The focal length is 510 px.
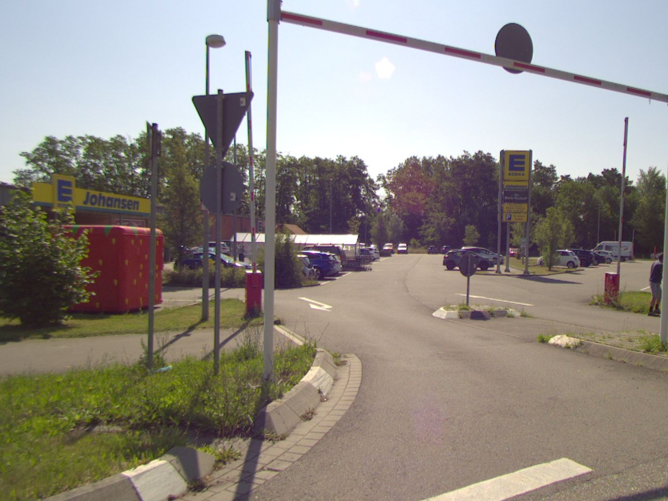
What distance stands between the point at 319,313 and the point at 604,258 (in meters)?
46.0

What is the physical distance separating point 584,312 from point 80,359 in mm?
12316

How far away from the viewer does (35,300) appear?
1046 cm

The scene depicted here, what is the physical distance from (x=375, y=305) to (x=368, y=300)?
1.83 meters

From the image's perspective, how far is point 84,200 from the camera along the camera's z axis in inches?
1310

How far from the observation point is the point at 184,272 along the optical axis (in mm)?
25737

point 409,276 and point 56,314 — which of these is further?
point 409,276

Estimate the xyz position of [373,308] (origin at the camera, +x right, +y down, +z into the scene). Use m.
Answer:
(1.14, 1.58, 14.33)

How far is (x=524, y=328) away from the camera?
1046 centimetres

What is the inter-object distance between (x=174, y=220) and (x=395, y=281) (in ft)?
38.6

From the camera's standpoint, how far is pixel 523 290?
2150cm

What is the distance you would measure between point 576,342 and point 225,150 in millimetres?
6366

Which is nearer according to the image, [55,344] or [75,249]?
[55,344]

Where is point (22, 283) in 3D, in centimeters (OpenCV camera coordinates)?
(-593, 61, 1036)

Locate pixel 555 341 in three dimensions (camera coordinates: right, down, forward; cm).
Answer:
(397, 156, 877)

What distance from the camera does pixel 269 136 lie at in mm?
5406

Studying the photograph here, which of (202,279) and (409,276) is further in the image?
(409,276)

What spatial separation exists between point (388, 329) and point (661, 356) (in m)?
4.89

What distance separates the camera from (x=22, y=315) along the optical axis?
33.8 feet

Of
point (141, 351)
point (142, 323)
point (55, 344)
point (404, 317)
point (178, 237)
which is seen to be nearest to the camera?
point (141, 351)

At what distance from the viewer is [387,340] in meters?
8.99

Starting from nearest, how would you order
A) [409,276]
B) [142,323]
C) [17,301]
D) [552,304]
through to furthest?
[17,301], [142,323], [552,304], [409,276]

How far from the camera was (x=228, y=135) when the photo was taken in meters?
6.12
